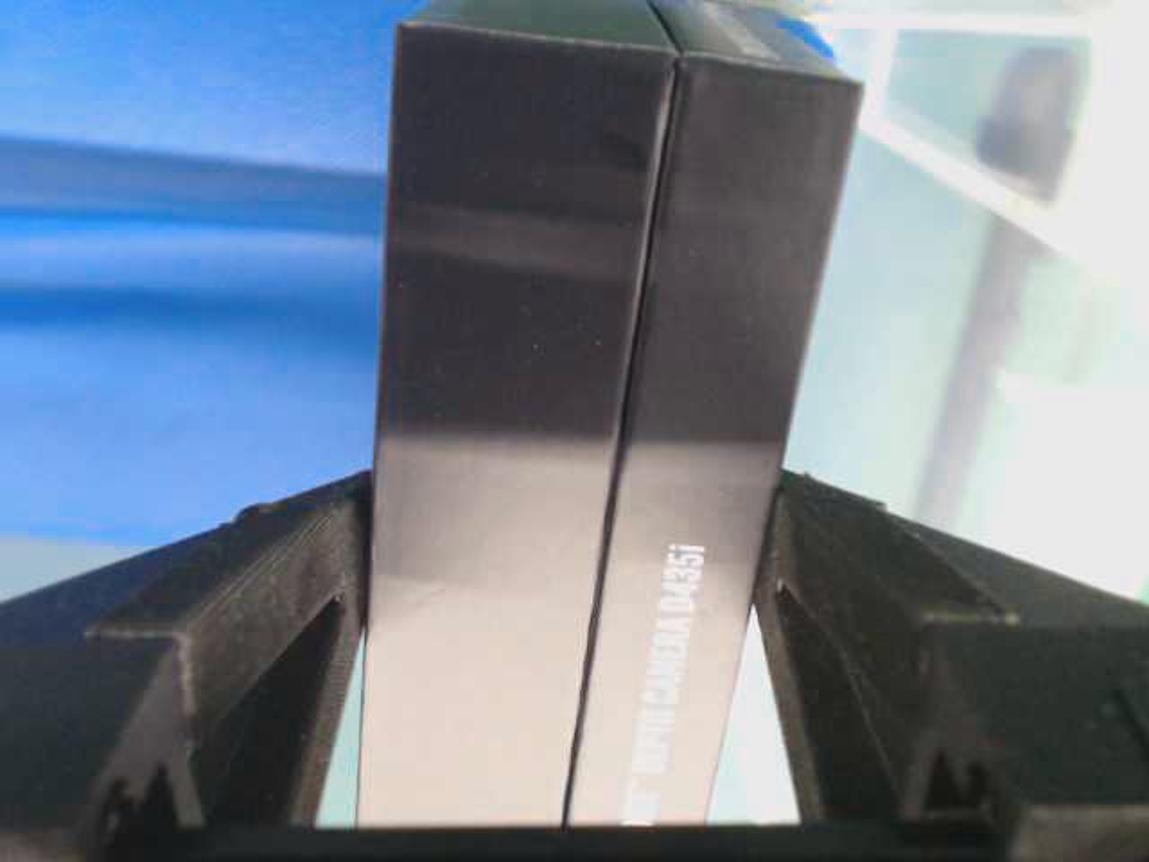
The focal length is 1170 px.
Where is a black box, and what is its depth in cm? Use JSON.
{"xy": [611, 433], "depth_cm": 13.5}
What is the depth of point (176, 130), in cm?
26.0
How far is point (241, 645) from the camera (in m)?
0.11
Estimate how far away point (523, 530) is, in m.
0.14
